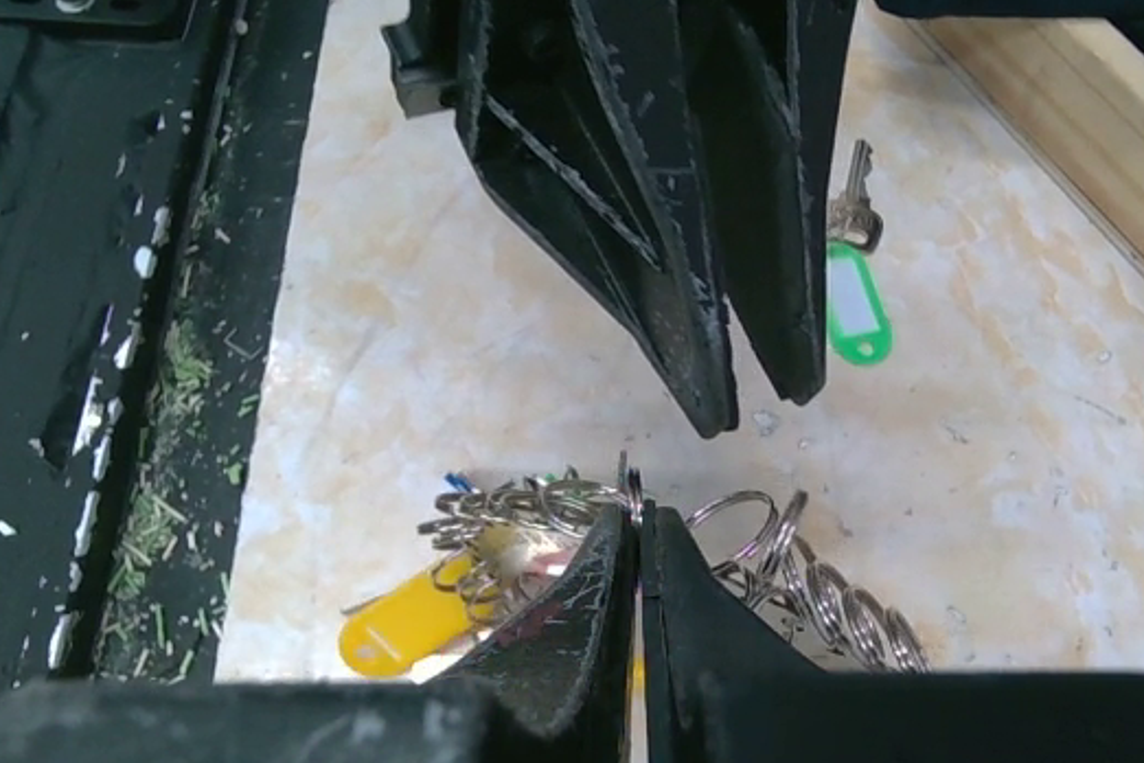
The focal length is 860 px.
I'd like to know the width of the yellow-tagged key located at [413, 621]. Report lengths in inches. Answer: 0.8 in.
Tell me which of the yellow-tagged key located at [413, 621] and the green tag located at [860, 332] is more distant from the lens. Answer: The green tag.
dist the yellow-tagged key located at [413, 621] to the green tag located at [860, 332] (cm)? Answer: 17.6 cm.
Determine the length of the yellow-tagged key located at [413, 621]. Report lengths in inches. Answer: 1.3 in.
